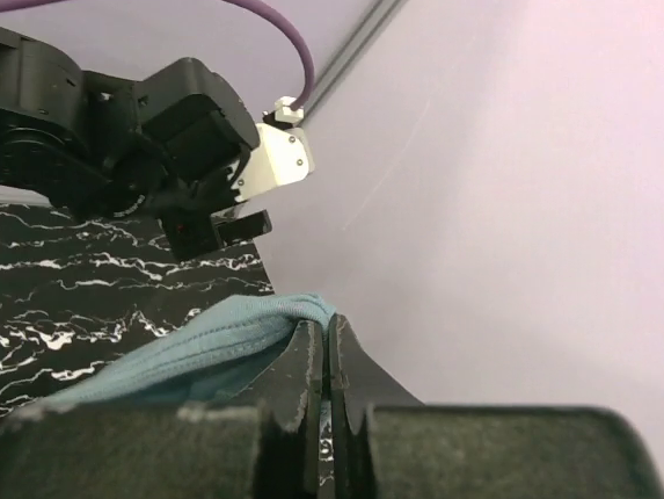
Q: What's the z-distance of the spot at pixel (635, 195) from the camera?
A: 518 millimeters, roughly.
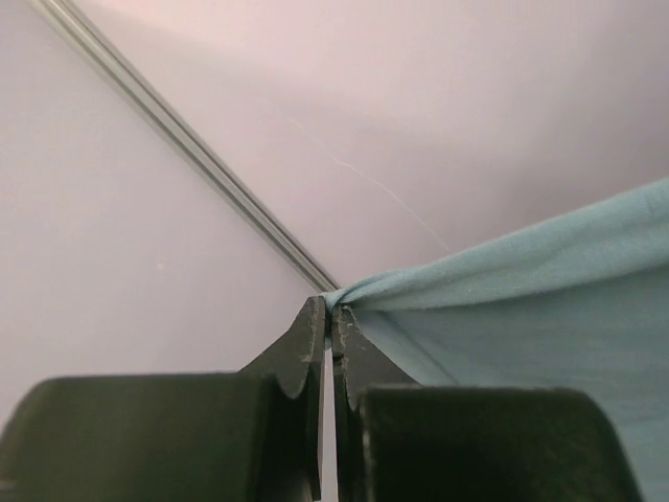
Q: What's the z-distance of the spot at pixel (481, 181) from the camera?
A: 657 millimeters, roughly.
